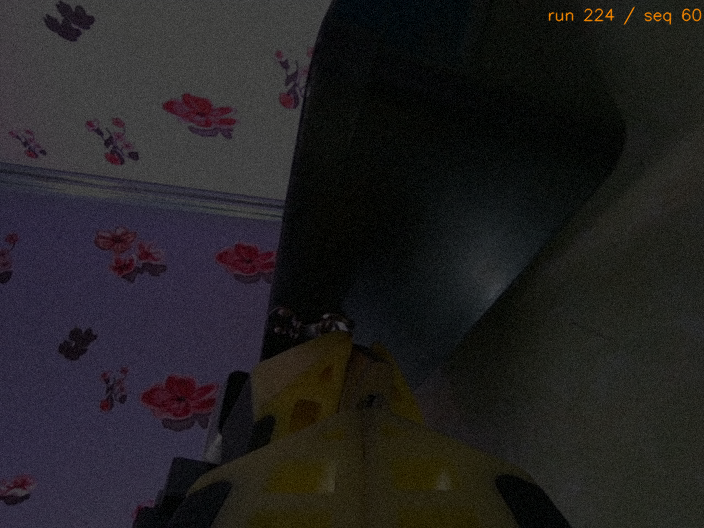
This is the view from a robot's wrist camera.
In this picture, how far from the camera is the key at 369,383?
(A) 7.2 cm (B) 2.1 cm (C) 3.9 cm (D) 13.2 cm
(D) 13.2 cm
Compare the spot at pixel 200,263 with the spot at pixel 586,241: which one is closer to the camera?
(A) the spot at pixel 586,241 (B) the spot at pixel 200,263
(A) the spot at pixel 586,241
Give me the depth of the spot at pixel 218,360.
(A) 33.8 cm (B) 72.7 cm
(B) 72.7 cm
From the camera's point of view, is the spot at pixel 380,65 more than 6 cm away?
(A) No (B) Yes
(B) Yes
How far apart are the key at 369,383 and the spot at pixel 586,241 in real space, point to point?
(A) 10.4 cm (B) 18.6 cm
(A) 10.4 cm
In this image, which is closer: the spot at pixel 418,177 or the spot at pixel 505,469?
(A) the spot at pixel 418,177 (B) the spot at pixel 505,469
(B) the spot at pixel 505,469
